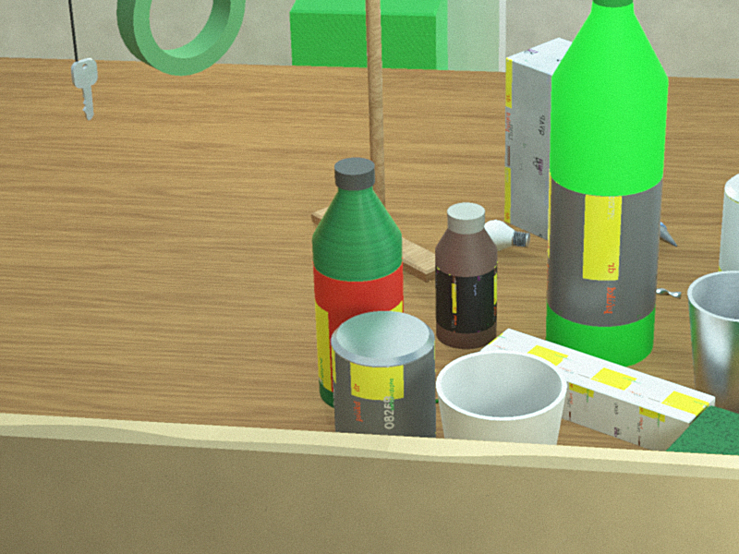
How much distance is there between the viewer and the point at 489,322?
1.46m

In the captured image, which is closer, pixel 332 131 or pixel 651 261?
pixel 651 261

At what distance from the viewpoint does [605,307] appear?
1402mm

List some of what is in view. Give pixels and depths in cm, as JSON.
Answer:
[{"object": "bulb", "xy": [506, 235], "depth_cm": 159.4}, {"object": "box", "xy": [614, 394], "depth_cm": 133.0}]

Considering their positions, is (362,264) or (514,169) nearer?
(362,264)

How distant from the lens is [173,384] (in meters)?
1.43

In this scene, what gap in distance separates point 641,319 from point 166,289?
1.381 feet

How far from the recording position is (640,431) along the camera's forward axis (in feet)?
4.35

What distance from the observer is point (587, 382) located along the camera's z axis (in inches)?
52.97

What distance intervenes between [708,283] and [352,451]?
1.837 ft

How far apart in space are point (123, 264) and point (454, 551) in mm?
773

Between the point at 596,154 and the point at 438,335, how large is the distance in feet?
0.74

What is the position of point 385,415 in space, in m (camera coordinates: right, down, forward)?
(0.011, 0.098, 1.262)

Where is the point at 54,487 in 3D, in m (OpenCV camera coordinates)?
(-0.162, 0.108, 0.915)

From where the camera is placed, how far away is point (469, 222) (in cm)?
141.8

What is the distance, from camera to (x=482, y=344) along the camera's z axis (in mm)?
1464

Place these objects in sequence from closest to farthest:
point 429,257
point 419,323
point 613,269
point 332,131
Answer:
point 419,323 < point 613,269 < point 429,257 < point 332,131

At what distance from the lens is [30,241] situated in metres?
1.65
